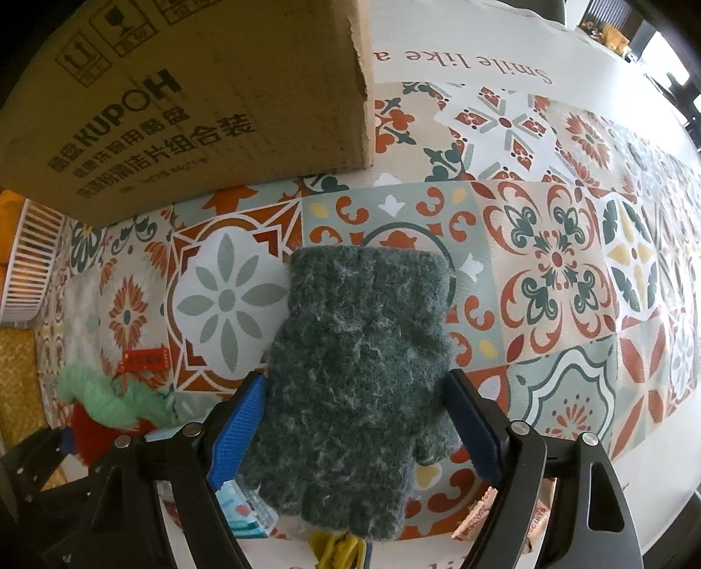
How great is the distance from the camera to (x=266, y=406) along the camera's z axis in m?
0.11

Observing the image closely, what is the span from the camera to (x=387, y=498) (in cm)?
9.4

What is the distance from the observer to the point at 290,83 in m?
0.07

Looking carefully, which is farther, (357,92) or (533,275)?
(533,275)

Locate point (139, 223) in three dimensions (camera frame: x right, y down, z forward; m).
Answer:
(-0.159, -0.058, 0.146)

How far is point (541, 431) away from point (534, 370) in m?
0.04

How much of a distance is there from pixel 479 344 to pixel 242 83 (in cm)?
14.5

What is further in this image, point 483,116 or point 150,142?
point 483,116

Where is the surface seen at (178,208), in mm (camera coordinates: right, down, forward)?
(-116, -61, 143)

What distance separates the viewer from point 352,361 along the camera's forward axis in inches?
4.23

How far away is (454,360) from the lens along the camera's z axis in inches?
4.66

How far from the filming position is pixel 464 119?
133 mm

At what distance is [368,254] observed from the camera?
0.390 feet

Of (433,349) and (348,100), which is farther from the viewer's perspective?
(433,349)

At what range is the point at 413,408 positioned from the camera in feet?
0.34

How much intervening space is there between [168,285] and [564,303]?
9.03 inches

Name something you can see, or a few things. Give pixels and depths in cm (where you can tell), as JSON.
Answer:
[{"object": "dark green knitted glove", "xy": [355, 372], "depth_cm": 10.6}, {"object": "strawberry", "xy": [105, 407]}]
